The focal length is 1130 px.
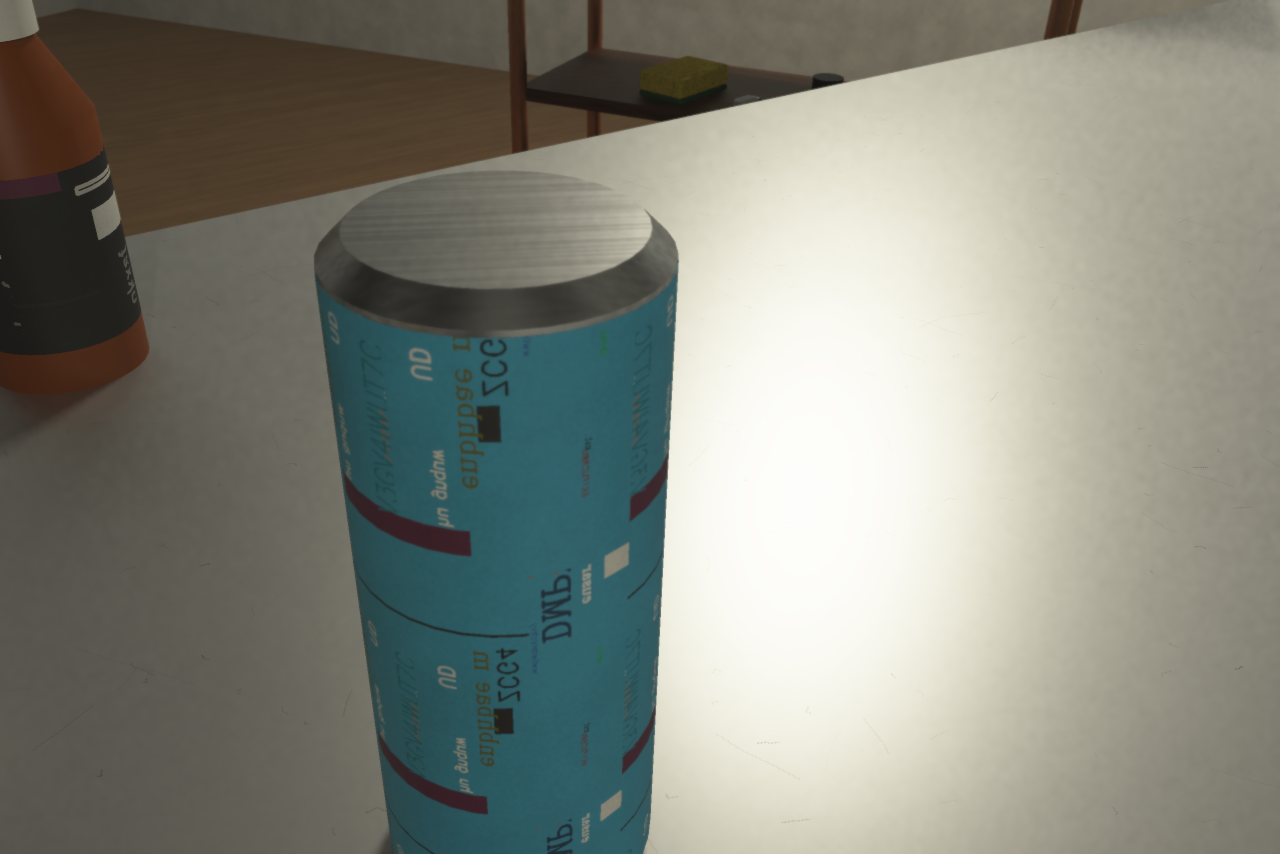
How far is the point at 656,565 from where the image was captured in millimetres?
187

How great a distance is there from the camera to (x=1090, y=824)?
0.241m

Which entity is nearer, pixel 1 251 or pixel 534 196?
pixel 534 196

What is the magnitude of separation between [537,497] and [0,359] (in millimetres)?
292

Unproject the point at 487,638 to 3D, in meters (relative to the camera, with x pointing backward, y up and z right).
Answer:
(-0.172, -0.032, -0.023)

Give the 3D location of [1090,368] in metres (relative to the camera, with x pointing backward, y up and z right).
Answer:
(-0.414, 0.021, 0.165)

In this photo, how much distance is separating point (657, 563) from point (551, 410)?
0.150ft

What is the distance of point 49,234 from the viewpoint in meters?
0.352

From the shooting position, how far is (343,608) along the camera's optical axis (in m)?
0.292

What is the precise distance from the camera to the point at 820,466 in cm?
35.4

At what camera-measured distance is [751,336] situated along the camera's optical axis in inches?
16.85

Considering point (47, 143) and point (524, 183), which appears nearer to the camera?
point (524, 183)

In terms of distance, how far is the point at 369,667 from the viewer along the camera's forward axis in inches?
7.72

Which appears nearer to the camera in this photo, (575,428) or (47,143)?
(575,428)

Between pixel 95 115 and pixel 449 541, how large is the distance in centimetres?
27.1

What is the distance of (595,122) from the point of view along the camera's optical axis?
1.595 m

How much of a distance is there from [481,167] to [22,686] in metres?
0.373
